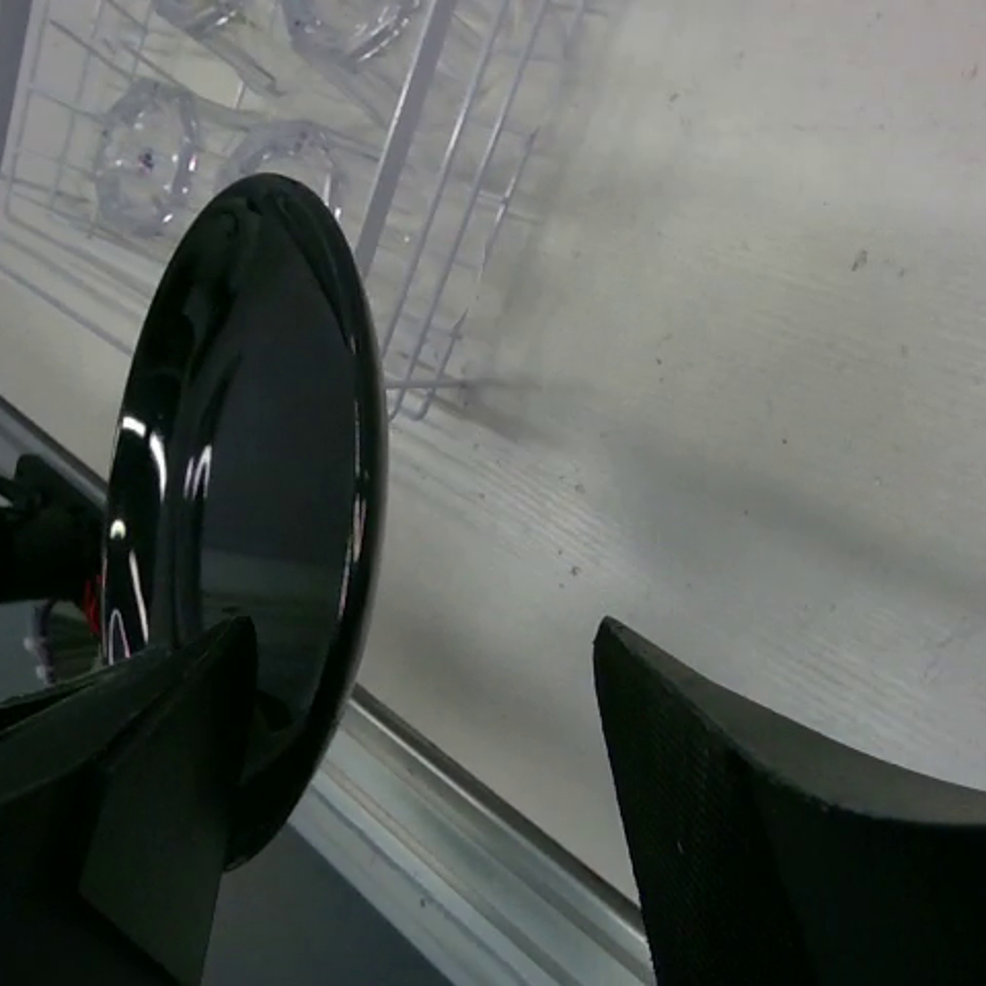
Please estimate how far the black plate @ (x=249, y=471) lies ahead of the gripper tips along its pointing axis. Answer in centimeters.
4.5 cm

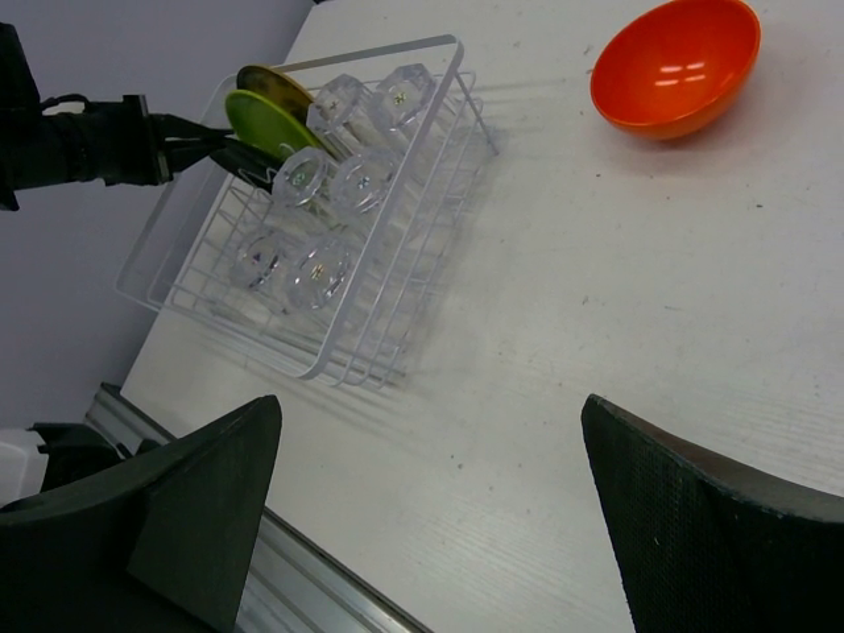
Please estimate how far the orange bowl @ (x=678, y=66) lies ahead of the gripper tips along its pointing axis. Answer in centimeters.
32.4 cm

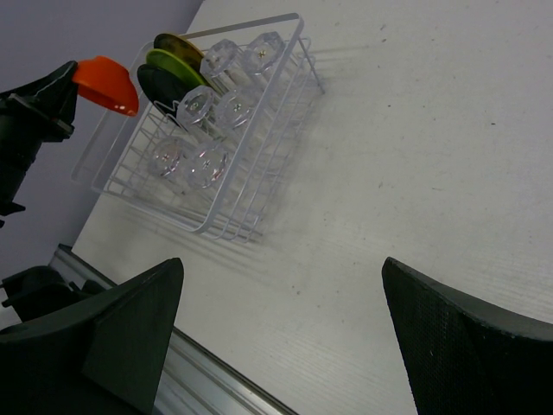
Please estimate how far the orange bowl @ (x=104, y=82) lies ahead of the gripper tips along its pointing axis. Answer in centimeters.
34.9 cm

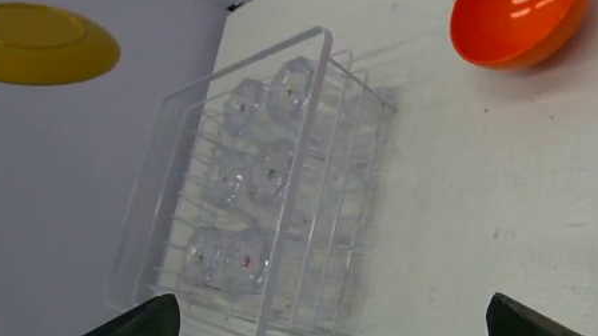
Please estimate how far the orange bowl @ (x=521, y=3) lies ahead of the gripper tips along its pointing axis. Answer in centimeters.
31.8 cm

